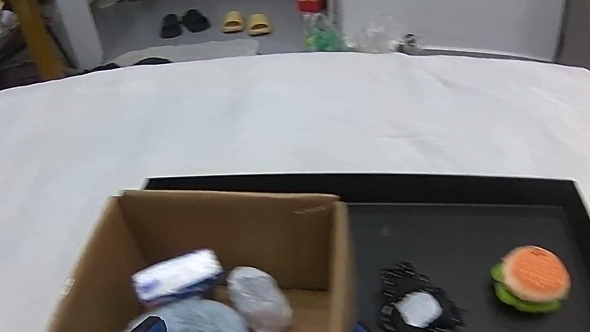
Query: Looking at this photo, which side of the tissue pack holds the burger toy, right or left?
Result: right
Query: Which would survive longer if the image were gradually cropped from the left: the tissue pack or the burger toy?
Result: the burger toy
